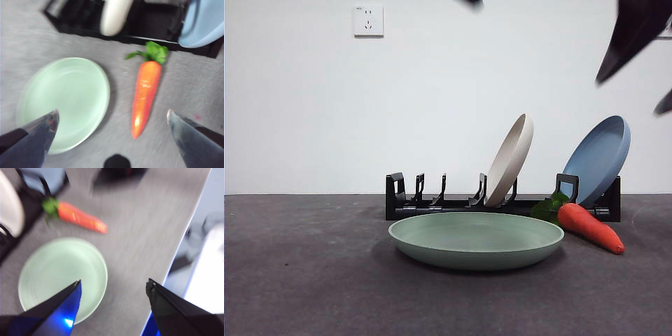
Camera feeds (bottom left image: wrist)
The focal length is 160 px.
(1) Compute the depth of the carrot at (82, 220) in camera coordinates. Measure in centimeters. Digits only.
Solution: 41.7
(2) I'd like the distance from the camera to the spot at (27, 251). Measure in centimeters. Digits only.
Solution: 41.8
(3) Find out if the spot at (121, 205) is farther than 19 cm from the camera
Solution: Yes
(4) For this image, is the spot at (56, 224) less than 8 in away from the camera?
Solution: No
